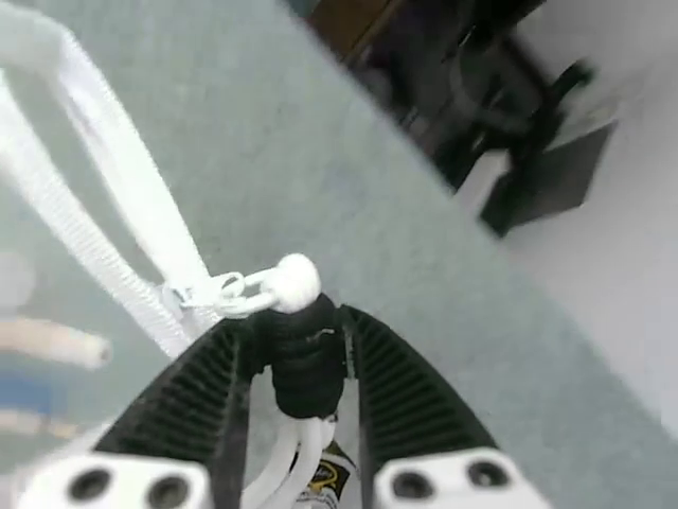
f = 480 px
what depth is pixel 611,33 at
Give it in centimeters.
138.5 cm
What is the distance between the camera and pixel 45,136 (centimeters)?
28.5 cm
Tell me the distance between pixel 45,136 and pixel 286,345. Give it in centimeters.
24.7 cm
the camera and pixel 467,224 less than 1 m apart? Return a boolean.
true
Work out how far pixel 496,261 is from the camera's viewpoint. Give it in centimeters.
41.6 cm
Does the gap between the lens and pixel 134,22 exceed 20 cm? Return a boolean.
true
